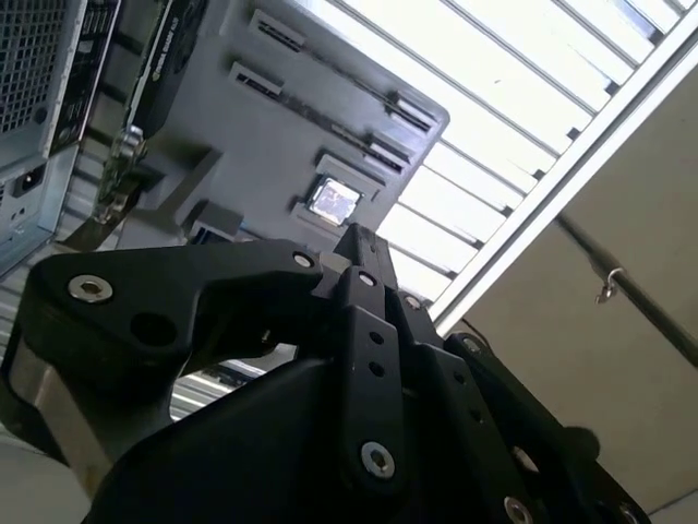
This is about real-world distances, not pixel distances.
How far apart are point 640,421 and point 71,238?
216.6 centimetres

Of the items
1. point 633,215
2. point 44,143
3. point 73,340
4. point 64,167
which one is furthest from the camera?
point 633,215

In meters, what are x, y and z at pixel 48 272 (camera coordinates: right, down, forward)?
(-0.048, 0.002, 0.069)

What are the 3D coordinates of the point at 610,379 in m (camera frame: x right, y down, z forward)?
(1.003, 0.452, 1.636)

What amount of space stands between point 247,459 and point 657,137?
137.3 centimetres

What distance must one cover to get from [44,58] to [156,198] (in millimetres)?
132

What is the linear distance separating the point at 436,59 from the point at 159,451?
1.063 feet

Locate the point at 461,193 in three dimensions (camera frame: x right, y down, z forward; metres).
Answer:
(0.098, -0.058, 0.372)

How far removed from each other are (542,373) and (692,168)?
2.754 feet

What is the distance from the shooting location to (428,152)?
34.5 centimetres

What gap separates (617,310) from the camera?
144.9cm

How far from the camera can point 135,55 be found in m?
0.312

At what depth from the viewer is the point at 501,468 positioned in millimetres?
71

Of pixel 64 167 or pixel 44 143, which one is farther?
pixel 64 167

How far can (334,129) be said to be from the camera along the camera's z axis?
0.333 metres

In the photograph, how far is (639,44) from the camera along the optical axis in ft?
1.020

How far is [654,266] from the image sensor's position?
132.9cm

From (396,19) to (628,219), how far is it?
121.8cm

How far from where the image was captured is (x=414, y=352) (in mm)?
101

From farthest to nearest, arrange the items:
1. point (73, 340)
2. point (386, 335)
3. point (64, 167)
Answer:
1. point (64, 167)
2. point (386, 335)
3. point (73, 340)

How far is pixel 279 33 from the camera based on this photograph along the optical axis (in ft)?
0.948

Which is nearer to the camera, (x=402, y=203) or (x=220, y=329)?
(x=220, y=329)

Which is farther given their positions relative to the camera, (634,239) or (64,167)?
(634,239)
